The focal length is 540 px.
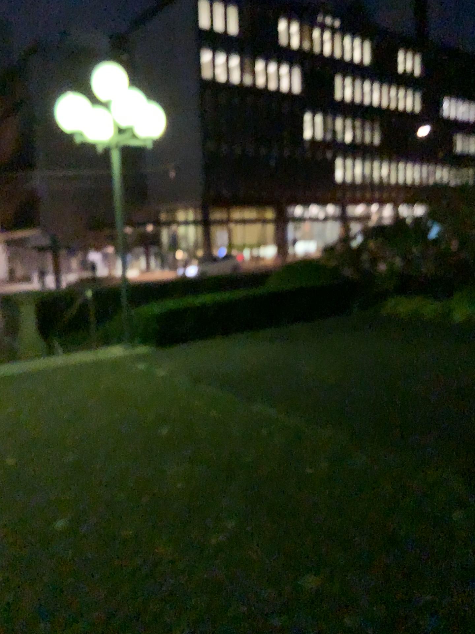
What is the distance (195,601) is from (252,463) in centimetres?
149

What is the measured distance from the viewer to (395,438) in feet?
13.6

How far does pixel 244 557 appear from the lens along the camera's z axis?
266cm

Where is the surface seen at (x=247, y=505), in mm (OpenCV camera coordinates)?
(65, 1153, 3178)

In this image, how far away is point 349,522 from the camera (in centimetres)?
294

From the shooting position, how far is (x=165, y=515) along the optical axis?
10.2ft

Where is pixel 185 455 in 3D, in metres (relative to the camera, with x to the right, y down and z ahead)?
(-0.38, 1.08, 3.99)

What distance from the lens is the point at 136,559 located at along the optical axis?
8.84 feet

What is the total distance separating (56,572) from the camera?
263cm

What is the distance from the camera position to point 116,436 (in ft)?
14.7

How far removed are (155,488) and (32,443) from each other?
147 cm

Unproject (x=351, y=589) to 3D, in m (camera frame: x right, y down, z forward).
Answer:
(0.51, 1.24, 2.38)

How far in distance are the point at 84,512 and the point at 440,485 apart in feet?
7.03

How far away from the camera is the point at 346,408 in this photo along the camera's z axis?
4.90 metres

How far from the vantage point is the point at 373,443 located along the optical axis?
13.3 ft
